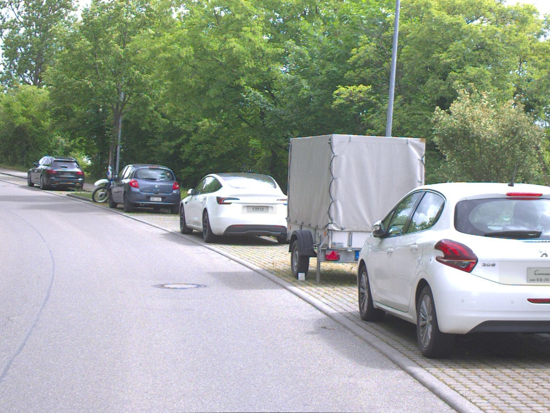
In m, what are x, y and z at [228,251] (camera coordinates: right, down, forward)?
(-0.88, 0.83, 22.07)

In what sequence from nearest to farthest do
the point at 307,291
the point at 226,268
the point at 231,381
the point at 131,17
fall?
the point at 231,381 < the point at 307,291 < the point at 226,268 < the point at 131,17

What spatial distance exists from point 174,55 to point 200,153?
13860 millimetres

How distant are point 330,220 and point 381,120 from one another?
40.6 ft

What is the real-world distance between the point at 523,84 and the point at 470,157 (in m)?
3.24

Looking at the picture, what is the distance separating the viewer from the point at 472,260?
9.53 meters

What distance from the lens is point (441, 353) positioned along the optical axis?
958cm

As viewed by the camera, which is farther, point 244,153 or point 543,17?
point 244,153

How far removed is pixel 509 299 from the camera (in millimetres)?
9275

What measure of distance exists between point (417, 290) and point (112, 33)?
1387 inches

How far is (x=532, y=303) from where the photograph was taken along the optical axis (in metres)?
9.31

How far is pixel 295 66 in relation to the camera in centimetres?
3505

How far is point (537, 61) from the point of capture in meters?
28.1

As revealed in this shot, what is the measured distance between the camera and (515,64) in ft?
83.6

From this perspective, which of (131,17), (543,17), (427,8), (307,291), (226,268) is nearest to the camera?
(307,291)

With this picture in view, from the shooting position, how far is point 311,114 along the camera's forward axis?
31761mm

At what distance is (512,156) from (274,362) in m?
12.8

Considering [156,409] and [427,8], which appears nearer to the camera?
[156,409]

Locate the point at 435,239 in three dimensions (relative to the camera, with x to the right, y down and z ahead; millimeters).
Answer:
(1368, 281, 10046)

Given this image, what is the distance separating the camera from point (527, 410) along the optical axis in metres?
7.82

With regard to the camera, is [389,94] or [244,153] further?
[244,153]

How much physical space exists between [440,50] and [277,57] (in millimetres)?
10067

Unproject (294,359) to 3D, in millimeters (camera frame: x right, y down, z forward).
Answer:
(170, 1310, 10144)
